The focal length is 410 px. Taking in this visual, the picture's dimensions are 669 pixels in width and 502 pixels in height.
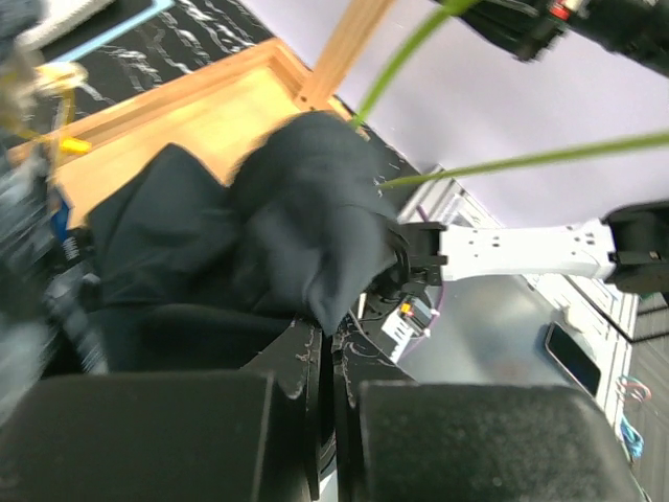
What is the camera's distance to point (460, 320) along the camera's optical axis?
69.8 cm

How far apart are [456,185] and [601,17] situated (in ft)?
1.958

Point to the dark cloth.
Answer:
(303,220)

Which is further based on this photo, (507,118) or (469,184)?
(469,184)

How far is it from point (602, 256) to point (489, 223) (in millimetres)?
382

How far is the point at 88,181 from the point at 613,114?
74.8 centimetres

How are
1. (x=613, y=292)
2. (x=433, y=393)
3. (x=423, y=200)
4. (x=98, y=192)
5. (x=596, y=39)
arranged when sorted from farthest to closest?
(x=613, y=292)
(x=423, y=200)
(x=98, y=192)
(x=596, y=39)
(x=433, y=393)

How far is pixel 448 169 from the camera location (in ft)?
2.723

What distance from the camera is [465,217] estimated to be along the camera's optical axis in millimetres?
806

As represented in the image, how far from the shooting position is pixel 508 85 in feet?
2.155

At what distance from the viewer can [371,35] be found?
568mm

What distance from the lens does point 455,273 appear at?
0.516 metres

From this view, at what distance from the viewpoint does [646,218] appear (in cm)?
45.7

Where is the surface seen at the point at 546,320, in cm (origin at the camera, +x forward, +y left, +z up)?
(79.9, -41.5, -13.0)

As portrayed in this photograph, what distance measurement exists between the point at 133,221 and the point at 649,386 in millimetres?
2793

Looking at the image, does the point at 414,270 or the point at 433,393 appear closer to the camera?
the point at 433,393

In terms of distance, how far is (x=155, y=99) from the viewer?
542 mm

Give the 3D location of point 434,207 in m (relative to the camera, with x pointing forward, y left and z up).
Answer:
(0.775, -0.187, 0.090)
